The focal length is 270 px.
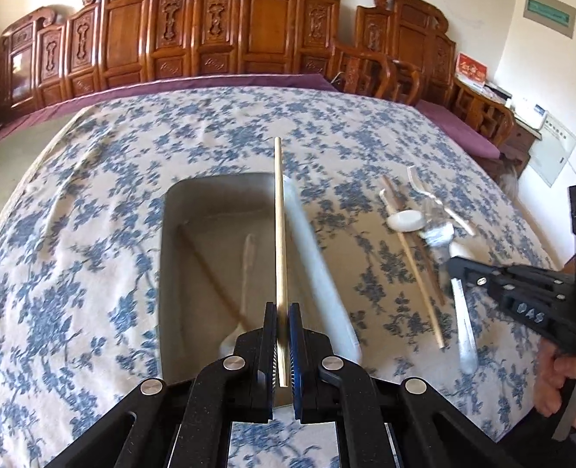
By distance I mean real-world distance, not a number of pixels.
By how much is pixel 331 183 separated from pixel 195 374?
288 mm

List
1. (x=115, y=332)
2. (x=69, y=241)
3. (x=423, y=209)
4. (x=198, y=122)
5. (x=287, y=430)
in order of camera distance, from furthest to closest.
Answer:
(x=198, y=122) > (x=423, y=209) > (x=69, y=241) > (x=115, y=332) > (x=287, y=430)

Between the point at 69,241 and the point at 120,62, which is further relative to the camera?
the point at 120,62

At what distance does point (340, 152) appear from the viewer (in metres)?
0.424

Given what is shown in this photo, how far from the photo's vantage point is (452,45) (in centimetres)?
111.8

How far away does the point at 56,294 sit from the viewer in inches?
7.49

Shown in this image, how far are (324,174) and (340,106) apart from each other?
13.13 inches

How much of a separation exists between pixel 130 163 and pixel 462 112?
1678 mm

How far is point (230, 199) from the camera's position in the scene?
0.276 metres

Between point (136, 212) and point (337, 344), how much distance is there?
259mm

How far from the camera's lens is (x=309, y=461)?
0.140 meters

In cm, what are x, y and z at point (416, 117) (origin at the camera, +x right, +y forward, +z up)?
(37.7, 66.3, 34.2)

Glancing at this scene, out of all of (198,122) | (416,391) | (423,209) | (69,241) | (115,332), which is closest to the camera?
(416,391)

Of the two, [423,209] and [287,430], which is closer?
[287,430]

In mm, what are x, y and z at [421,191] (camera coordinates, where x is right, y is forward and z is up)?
(213, 385, 69)

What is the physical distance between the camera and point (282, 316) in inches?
4.53

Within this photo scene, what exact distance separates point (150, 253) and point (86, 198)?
0.518 feet

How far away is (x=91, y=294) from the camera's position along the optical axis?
202mm

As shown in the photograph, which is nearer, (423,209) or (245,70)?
(423,209)

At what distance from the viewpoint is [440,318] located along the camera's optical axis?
235 mm

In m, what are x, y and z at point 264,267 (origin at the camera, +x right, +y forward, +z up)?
(-0.022, 0.251, -0.032)

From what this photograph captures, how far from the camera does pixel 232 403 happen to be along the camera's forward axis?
0.064m

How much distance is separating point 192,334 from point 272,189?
16.3 cm
